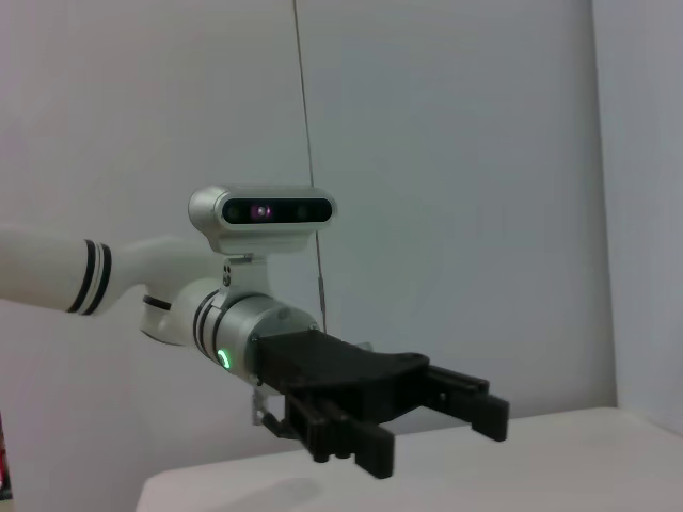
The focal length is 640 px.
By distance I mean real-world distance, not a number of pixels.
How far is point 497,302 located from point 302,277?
26.0 cm

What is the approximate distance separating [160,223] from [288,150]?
173 mm

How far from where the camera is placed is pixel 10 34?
2.318 ft

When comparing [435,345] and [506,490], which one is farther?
[435,345]

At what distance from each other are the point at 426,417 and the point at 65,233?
1.629ft

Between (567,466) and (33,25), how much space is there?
752 millimetres

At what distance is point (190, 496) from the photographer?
0.683 meters

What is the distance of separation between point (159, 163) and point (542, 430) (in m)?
0.567

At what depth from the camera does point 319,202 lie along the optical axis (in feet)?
1.436

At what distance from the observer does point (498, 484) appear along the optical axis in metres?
0.668

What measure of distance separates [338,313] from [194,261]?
318 mm

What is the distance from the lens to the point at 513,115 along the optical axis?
0.830m

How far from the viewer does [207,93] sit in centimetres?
75.4

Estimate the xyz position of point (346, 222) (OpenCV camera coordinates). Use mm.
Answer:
(-3, -44, 801)

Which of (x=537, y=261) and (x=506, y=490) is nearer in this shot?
(x=506, y=490)

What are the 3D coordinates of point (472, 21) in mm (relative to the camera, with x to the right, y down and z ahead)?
(153, -294, 809)

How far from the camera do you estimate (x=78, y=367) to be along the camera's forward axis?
758 mm

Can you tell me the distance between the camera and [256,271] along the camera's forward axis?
45.0 cm

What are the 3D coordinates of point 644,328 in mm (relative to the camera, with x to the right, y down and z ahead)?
(363, 86, 801)

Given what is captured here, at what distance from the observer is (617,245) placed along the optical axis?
0.834 m
